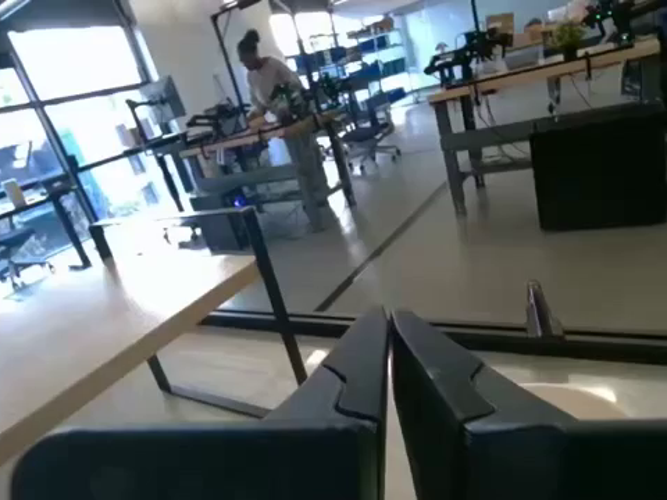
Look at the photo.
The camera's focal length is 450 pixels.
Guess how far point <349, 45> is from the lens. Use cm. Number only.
457
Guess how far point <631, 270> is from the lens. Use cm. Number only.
195
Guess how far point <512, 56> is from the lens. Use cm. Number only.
338
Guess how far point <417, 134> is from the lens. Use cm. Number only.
475
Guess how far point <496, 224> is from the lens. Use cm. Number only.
282
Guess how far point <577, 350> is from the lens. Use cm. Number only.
35
